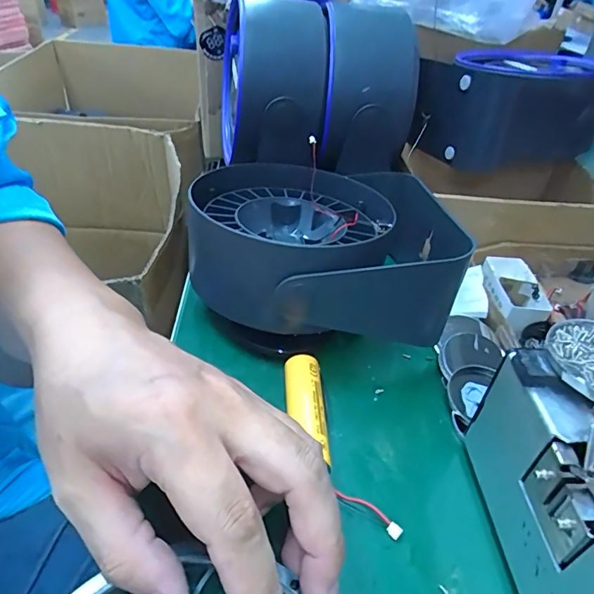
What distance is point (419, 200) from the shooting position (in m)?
0.36

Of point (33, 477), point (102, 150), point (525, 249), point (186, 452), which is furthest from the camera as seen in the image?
point (102, 150)

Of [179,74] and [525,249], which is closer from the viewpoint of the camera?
[525,249]

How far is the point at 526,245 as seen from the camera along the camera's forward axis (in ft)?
1.27

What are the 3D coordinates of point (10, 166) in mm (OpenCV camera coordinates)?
(-204, -93, 324)

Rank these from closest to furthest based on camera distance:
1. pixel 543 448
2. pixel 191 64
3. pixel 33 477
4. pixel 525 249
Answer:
pixel 543 448
pixel 33 477
pixel 525 249
pixel 191 64

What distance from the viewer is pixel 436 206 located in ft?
1.11

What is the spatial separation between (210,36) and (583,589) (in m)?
0.50

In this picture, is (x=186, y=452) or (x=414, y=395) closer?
(x=186, y=452)

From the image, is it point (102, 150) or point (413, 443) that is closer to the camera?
point (413, 443)

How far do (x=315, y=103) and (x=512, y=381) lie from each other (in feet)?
0.82

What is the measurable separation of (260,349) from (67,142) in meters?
0.71

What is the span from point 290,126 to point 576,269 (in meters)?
0.28

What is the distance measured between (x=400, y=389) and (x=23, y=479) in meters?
0.28

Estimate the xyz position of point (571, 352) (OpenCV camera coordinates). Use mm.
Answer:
(123, 25, 202)

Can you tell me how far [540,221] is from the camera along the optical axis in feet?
1.22

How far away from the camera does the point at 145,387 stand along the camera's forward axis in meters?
0.18

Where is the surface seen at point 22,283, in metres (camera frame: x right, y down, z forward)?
(-0.149, -0.007, 0.246)

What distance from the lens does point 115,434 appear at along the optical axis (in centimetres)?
17.2

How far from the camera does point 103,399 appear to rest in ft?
0.59

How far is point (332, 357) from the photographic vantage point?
0.944 feet

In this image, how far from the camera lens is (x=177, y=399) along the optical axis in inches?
7.00

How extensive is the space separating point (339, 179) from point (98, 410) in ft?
0.86
